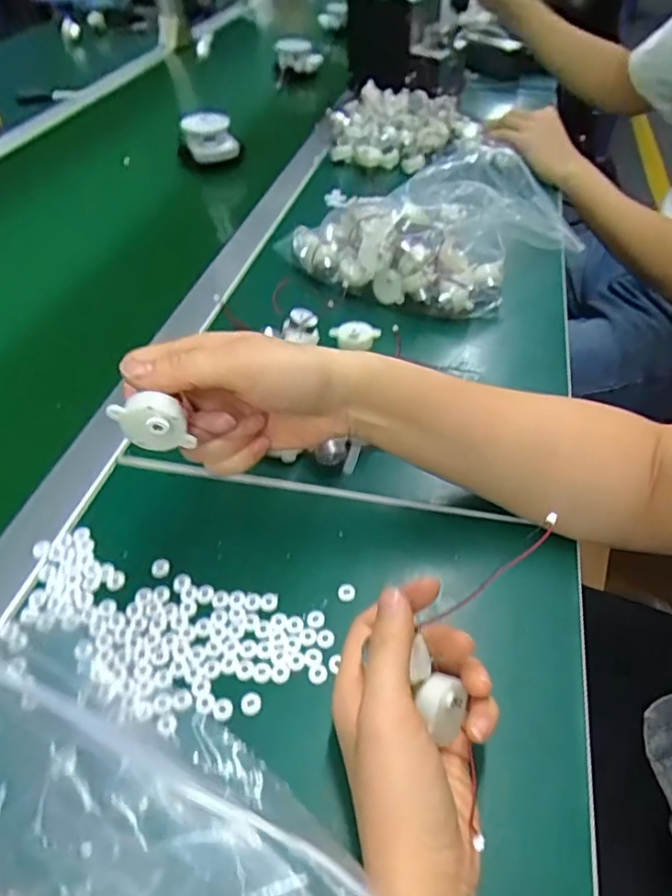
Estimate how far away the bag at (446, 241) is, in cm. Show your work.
Edges: (336, 290), (517, 155)
Real span ≈ 26.2 cm
Apparent span = sqrt((517 - 336)^2 + (290 - 155)^2) = 226 px
Focal length ≈ 570 px
Depth = focal length * real span / apparent span = 570 * 26.2 / 226 = 66.1 cm
